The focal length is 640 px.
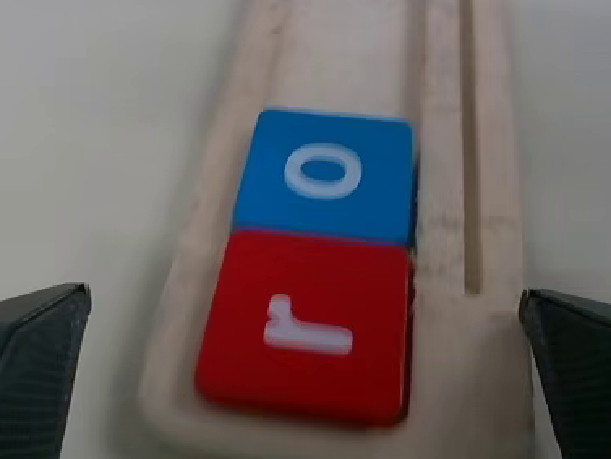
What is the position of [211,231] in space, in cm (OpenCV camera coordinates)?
(-1.8, 0.0, 11.8)

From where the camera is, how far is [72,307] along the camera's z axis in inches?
3.39

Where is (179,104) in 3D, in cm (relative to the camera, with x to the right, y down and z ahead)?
(-2.9, -2.9, 14.9)

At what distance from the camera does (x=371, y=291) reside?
0.102 m

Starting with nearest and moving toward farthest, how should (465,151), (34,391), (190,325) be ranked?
(34,391)
(190,325)
(465,151)

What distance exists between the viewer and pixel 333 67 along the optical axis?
0.498 feet

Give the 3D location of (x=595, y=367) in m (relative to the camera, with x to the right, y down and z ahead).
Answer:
(0.036, 0.017, 0.080)

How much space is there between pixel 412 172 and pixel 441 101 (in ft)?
0.080

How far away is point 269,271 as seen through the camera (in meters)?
0.104

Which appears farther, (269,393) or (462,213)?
(462,213)

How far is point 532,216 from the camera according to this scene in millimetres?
130

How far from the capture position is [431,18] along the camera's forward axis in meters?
0.156

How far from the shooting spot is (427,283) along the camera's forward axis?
0.110m

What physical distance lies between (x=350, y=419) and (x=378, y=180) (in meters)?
0.044

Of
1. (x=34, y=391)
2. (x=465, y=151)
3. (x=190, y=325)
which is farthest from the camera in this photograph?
(x=465, y=151)

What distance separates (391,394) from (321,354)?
1.2cm

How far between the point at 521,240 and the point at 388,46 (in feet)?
0.205

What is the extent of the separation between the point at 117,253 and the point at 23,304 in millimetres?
42

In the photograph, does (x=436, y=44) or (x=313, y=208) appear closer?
(x=313, y=208)

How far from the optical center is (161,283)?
120 millimetres

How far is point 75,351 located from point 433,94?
91 mm

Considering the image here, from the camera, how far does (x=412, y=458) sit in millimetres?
91

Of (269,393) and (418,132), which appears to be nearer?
(269,393)
